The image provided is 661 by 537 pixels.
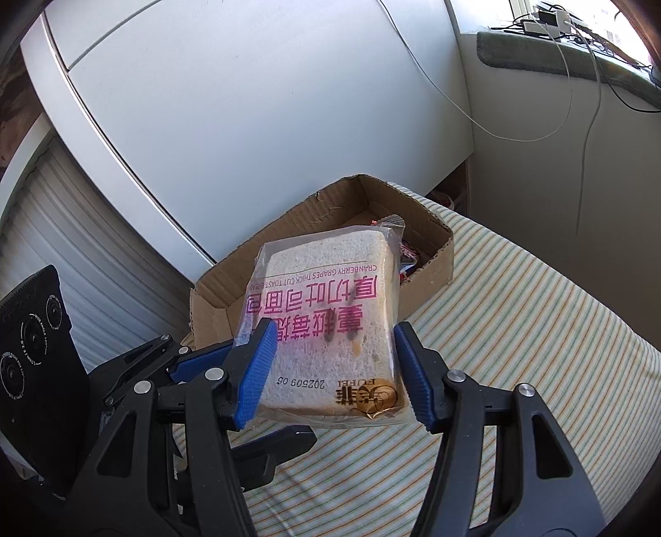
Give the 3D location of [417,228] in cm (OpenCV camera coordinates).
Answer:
(8.9, -3.4, 25.7)

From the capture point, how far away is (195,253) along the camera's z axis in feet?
0.966

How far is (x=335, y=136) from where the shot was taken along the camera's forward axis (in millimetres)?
332

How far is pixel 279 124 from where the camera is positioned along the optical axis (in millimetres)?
281

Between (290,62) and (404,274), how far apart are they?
0.281 metres

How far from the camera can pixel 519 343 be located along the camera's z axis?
0.169 m

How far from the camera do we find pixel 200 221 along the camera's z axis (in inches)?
11.23

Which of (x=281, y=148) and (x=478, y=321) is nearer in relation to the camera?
(x=478, y=321)

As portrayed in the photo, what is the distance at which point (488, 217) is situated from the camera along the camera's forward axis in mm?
646

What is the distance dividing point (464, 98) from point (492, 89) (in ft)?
0.251

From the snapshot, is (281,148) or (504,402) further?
(281,148)

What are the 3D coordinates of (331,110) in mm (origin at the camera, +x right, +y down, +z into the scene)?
(-2, -207, 307)

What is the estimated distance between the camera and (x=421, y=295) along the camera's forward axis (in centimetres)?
21.3

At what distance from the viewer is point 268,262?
0.153 m

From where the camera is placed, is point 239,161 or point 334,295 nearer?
point 334,295

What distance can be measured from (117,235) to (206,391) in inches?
16.91

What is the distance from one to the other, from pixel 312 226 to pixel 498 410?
289mm
